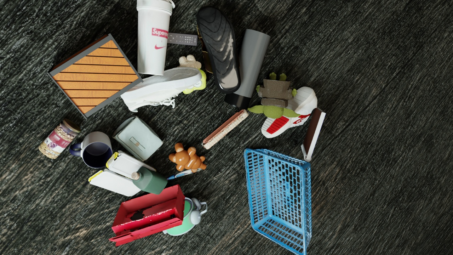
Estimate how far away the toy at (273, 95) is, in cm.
110.4
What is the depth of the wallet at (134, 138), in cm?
99.9
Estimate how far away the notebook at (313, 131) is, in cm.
115.6
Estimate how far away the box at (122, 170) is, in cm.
97.5
